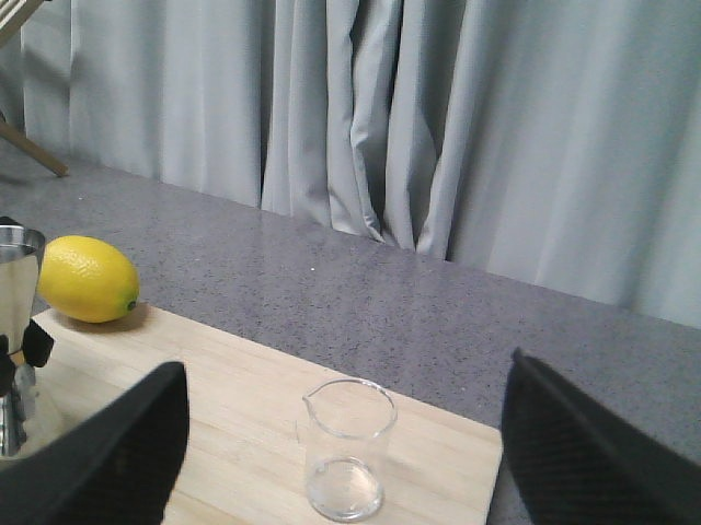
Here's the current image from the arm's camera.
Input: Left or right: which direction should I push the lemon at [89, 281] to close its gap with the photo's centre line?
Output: right
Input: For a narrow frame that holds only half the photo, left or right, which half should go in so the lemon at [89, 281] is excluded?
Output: right
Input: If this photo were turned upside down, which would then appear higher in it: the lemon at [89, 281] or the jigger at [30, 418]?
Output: the jigger
